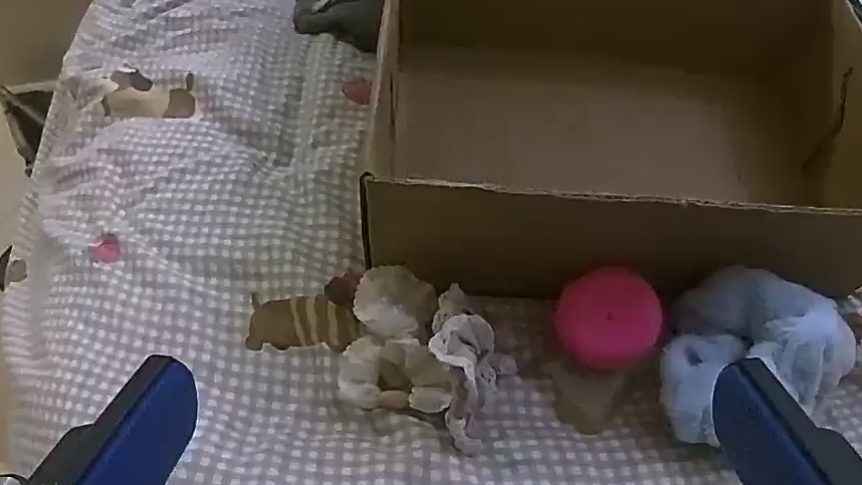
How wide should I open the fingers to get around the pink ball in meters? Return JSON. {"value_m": 0.048}
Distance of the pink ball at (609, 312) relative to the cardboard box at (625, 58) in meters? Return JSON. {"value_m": 0.210}
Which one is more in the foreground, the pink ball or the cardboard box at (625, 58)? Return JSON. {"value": "pink ball"}
